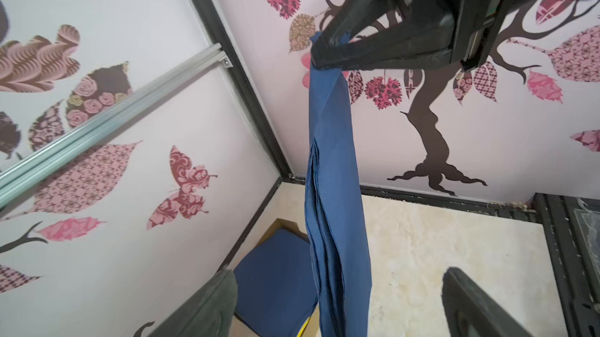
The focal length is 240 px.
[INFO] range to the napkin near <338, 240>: 14.8 cm
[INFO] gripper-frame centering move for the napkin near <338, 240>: 0.2 cm right and 2.6 cm down
